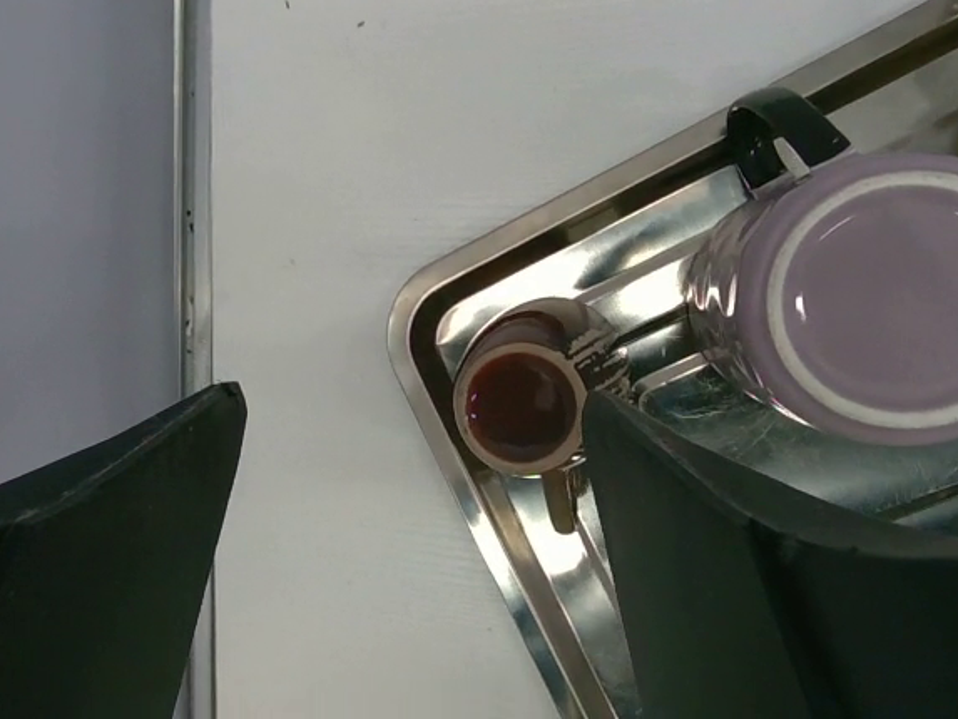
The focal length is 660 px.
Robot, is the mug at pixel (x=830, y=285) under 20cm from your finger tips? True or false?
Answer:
True.
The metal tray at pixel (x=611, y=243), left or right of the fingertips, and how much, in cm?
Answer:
Right by 7.9cm.
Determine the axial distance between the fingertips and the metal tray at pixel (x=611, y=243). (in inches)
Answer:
4.8in.
